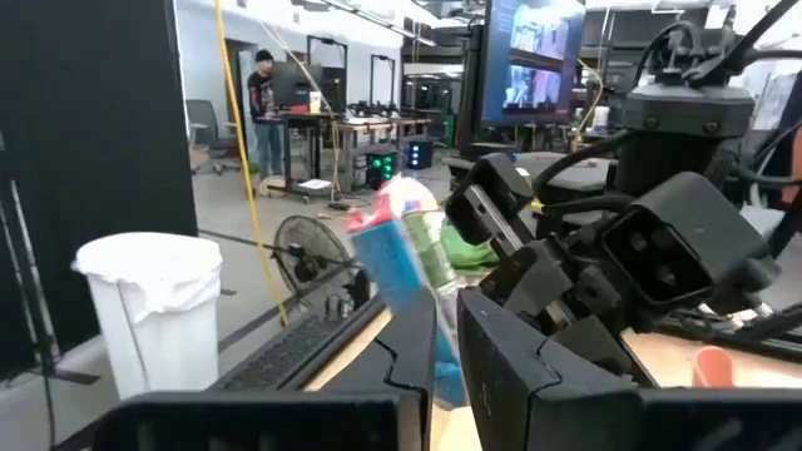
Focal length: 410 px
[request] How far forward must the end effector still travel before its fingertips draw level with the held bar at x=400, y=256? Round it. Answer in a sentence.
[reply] I'd say 4 centimeters.
